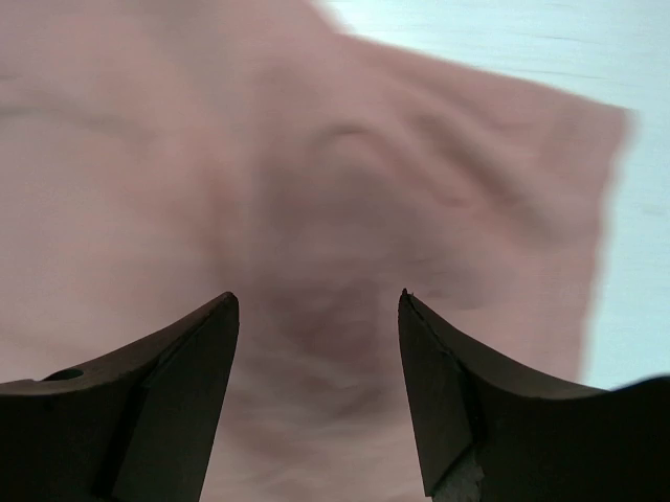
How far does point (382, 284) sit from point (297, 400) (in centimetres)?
7.0

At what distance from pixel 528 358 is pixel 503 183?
0.294 ft

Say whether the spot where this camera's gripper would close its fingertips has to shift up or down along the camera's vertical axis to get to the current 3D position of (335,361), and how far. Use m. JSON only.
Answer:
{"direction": "down", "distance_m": 0.033}

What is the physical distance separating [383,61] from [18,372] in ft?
0.681

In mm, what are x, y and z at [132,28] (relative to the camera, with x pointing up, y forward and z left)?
(87, 153, 77)

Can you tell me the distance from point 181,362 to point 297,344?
0.100 metres

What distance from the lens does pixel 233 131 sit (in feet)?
0.543

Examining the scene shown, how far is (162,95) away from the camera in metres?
0.160

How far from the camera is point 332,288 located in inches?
7.30

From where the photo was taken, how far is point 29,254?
6.65 inches

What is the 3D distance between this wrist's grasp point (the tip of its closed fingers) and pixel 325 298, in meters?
0.037

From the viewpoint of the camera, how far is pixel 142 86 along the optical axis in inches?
6.23

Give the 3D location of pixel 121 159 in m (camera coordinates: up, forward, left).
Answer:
(0.039, 0.164, 0.086)

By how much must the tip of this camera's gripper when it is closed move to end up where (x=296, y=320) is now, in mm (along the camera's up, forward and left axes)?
(-12, 38, 11)

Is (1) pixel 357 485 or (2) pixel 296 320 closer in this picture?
(2) pixel 296 320

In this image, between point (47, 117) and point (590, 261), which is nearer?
point (47, 117)

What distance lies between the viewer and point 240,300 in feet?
0.598

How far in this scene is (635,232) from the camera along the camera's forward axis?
0.640ft

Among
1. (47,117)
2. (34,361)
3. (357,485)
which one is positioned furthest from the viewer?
(357,485)

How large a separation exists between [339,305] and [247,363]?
51mm

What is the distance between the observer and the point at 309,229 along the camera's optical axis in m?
0.178

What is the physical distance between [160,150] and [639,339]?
0.247 meters

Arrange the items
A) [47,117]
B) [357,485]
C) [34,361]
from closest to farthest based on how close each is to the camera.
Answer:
[47,117]
[34,361]
[357,485]

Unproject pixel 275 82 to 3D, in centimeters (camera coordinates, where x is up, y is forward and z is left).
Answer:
(7.0, 16.3, 2.4)

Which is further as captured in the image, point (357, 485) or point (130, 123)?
point (357, 485)

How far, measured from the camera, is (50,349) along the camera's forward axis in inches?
7.05

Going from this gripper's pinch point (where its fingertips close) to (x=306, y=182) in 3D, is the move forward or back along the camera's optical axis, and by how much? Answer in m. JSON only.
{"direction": "forward", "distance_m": 0.024}
